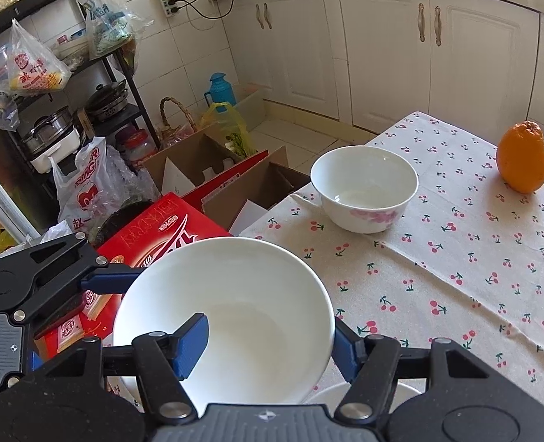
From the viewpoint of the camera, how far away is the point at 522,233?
26.5 cm

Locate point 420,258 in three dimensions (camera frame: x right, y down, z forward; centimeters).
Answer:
(14.5, 3.4, 27.3)

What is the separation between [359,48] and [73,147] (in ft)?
3.927

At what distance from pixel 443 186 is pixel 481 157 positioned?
112mm

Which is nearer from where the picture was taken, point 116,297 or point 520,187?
point 520,187

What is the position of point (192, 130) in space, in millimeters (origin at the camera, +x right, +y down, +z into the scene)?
(-339, -397, 1260)

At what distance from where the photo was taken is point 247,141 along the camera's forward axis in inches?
48.58

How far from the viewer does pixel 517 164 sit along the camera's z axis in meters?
0.284

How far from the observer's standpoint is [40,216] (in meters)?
1.029

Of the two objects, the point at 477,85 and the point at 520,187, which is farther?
the point at 477,85

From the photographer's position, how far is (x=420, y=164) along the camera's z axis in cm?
37.2

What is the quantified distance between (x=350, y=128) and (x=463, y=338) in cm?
129.0

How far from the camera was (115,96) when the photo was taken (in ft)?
3.916

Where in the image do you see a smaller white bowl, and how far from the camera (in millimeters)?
(363,191), 345 millimeters

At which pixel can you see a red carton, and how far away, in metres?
[162, 232], 0.582 metres

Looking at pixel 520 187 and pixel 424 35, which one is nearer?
pixel 520 187

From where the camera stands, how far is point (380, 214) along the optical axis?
26.0 cm

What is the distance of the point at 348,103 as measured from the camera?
1286mm

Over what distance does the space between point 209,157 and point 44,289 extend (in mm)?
995
